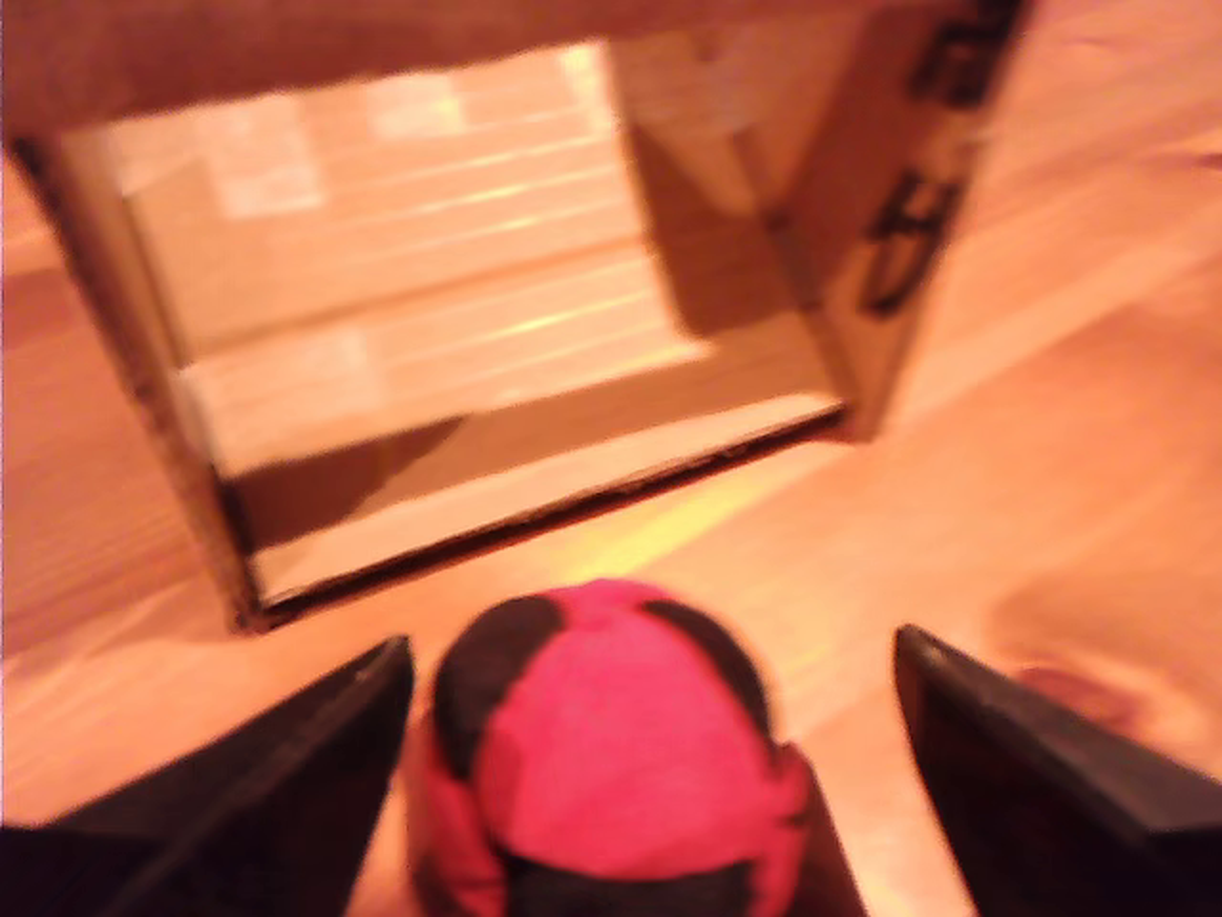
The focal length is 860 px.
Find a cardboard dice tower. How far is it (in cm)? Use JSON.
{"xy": [413, 314], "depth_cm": 17.9}
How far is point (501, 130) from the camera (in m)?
0.191
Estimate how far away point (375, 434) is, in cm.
17.3
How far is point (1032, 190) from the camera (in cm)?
27.7
